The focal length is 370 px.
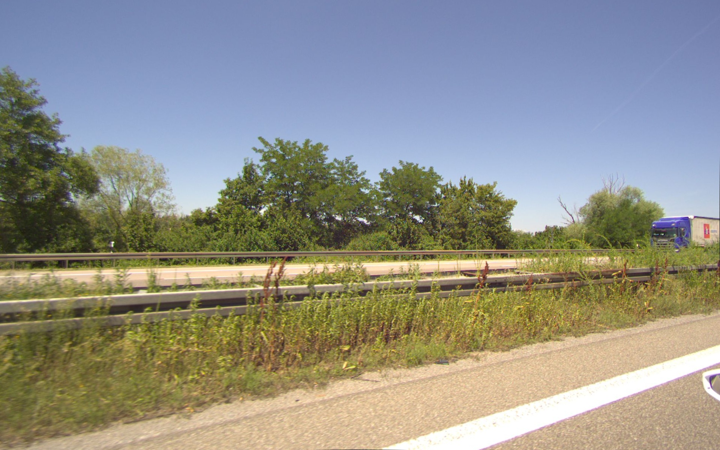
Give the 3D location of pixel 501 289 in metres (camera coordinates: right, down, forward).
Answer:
(2.48, 1.05, 6.56)

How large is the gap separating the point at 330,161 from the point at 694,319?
28.5 meters

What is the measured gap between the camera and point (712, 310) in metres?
7.39

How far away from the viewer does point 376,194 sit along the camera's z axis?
35.0 meters

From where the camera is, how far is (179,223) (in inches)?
1013

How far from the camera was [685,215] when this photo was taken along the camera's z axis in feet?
122

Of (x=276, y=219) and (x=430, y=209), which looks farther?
(x=430, y=209)

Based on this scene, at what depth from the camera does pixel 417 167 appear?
123 feet

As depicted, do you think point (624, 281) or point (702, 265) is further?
point (702, 265)

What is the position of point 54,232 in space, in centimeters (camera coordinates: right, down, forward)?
(-1666, 24, 1994)

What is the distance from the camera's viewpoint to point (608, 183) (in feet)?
191

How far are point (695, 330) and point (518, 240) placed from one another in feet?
113

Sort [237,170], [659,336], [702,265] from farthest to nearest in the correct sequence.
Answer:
[237,170] → [702,265] → [659,336]

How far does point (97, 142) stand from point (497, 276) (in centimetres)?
2988

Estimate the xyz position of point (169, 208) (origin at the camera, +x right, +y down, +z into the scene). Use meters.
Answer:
(-14.79, -1.41, 28.25)

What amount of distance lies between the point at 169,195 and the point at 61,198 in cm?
996

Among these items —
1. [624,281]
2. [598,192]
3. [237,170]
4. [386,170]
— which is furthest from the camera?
[598,192]

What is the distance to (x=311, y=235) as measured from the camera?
103 feet

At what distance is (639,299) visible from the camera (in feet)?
26.0

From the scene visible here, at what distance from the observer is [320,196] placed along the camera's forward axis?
29531mm

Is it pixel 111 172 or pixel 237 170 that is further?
pixel 237 170

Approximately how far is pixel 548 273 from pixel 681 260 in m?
5.27

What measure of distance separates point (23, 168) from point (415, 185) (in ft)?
89.7
